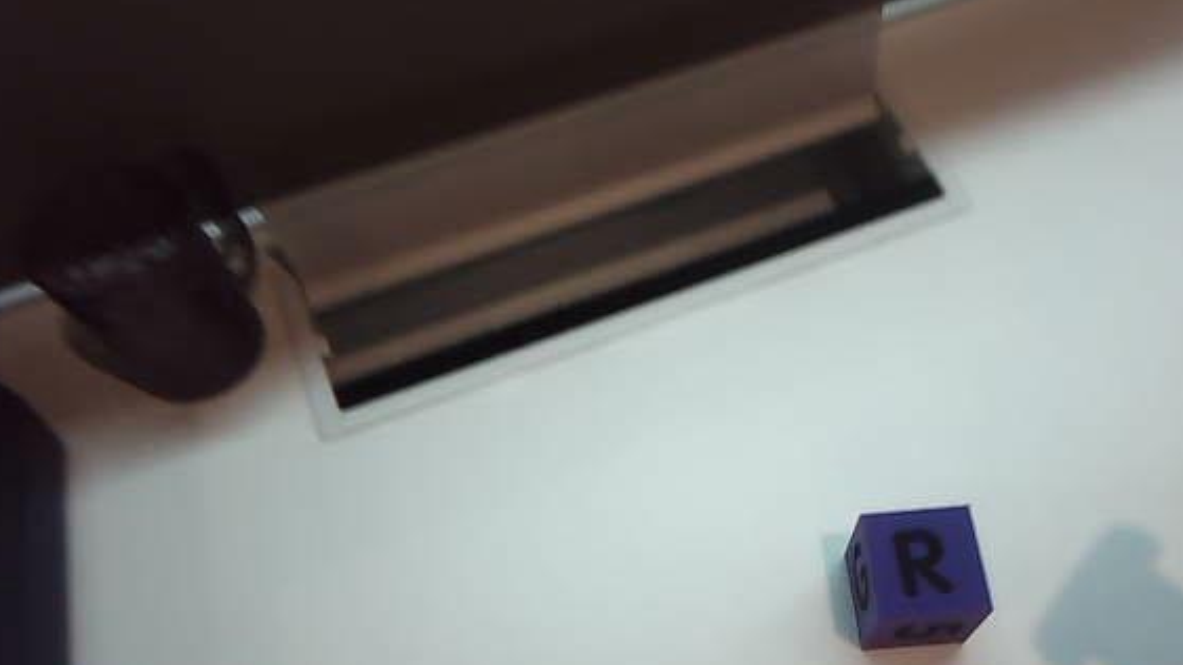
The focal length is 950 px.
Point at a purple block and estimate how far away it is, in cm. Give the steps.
Position in the image: (914, 562)
Opposite edges: (850, 583), (984, 572)
Apparent span = √((984 - 850)² + (583 - 572)²) = 134 px
Real span ≈ 6.1 cm
Distance from the camera = focal length × real span / apparent span = 950 × 6.1 / 134 = 43.2 cm
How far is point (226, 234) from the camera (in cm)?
55.6
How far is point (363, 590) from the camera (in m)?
0.477
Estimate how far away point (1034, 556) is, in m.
0.479
